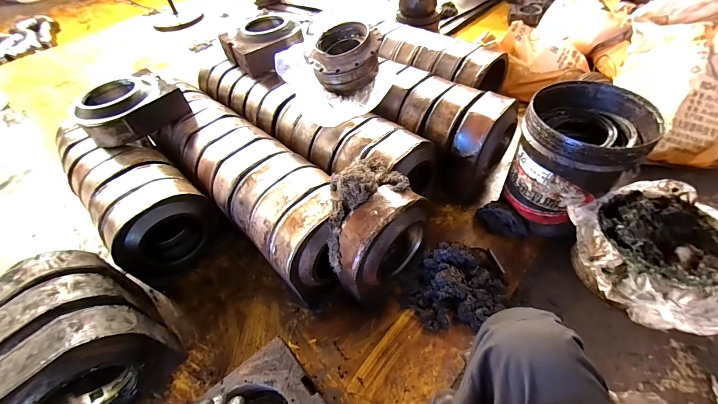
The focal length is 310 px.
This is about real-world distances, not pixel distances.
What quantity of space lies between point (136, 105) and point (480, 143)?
3.658 feet

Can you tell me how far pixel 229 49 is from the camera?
1300mm

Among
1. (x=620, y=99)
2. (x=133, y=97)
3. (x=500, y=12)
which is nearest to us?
(x=620, y=99)

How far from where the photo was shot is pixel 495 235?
3.282 feet

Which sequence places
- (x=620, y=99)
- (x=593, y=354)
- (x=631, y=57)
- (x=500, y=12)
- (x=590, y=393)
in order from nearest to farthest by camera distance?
1. (x=590, y=393)
2. (x=593, y=354)
3. (x=620, y=99)
4. (x=631, y=57)
5. (x=500, y=12)

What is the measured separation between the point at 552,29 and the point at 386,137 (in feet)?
4.329

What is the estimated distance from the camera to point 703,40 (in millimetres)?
1020

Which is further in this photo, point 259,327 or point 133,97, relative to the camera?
point 133,97

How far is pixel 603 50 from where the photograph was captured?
150.7cm

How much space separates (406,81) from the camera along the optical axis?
1078mm

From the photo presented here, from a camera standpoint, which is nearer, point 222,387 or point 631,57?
point 222,387

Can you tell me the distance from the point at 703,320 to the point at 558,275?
289mm

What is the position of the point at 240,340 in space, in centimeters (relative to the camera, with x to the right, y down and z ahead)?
(-33.2, 39.0, 86.9)

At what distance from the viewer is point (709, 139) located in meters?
1.046

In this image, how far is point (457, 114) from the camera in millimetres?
968

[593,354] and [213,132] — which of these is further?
[213,132]

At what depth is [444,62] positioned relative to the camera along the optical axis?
3.922 feet

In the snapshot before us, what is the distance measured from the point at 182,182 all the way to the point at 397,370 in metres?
0.822

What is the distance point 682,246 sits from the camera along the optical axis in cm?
79.8

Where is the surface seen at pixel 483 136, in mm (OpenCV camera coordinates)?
(372, -195, 925)

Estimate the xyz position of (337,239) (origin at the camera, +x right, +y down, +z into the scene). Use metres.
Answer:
(-0.051, 0.089, 0.738)

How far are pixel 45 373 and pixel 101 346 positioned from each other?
85 mm

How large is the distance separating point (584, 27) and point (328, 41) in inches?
47.33
